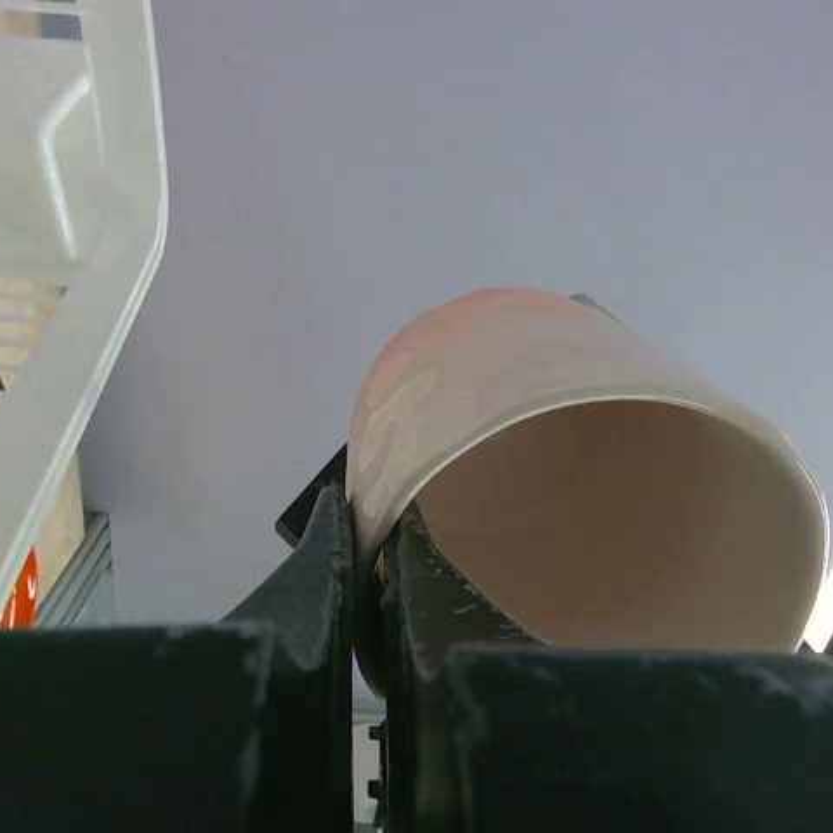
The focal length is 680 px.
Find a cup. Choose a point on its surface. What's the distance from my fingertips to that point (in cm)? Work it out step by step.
Where the fingertips would meet: pixel (374, 505), depth: about 14.9 cm
Cup: pixel (625, 511), depth: about 17.9 cm
Ahead = object depth - fingertip depth = 17.9 - 14.9 = 3.0 cm
Right of the fingertips: about 6.7 cm
Down from the fingertips: about 0.6 cm
Total distance = sqrt(ahead^2 + right^2 + down^2) = sqrt(3.0^2 + 6.7^2 + 0.6^2) = 7.4 cm
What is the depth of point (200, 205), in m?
0.689
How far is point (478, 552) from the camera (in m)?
0.190
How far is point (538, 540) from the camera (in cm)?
19.2
